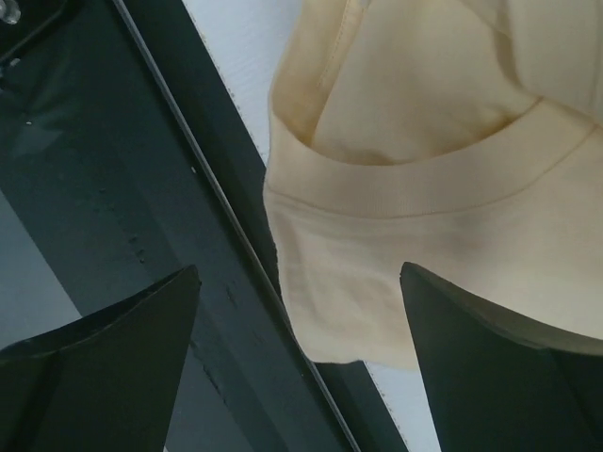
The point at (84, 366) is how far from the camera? 7.2 centimeters
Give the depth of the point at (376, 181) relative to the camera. 17.4 centimeters
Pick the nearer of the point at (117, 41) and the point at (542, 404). The point at (542, 404)
